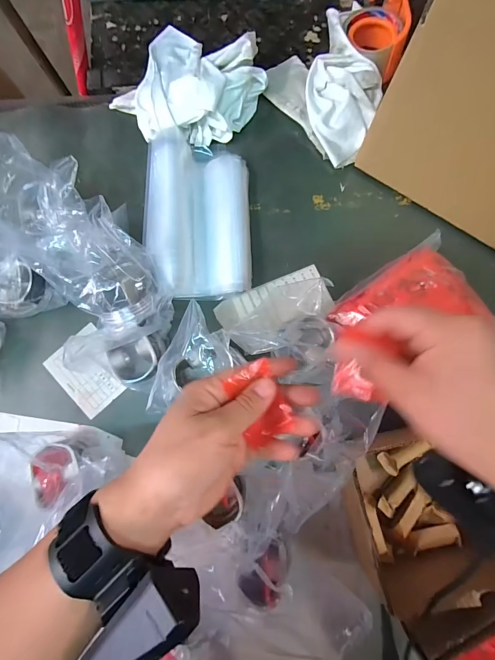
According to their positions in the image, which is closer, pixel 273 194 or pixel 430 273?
pixel 430 273

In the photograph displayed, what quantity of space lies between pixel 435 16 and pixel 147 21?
470mm

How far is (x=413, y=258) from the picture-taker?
42.6 cm

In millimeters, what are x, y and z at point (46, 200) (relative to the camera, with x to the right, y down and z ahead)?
(-215, -138, 351)

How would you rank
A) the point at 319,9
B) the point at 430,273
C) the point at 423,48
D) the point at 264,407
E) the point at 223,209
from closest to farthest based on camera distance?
the point at 264,407, the point at 423,48, the point at 430,273, the point at 223,209, the point at 319,9

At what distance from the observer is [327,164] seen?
487 millimetres

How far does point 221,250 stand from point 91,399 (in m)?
0.269

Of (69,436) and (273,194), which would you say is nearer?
(69,436)

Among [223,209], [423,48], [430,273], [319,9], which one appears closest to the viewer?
[423,48]

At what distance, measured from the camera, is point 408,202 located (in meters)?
0.476

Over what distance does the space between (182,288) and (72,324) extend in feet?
0.536

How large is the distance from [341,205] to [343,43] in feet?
0.747

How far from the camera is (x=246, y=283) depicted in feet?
1.451

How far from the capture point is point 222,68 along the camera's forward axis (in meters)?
0.455

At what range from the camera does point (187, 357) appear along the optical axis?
16.32 inches

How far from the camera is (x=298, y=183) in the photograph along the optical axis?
19.13 inches

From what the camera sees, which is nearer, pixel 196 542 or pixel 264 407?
pixel 264 407

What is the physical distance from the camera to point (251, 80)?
46.8cm

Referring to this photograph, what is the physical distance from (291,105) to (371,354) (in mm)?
426

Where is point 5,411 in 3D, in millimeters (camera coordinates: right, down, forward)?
(-320, 108, 434)

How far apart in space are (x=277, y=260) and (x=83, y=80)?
432 mm

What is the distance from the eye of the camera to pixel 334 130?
1.544 ft

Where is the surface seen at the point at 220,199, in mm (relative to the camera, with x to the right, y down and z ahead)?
(-38, -185, 465)
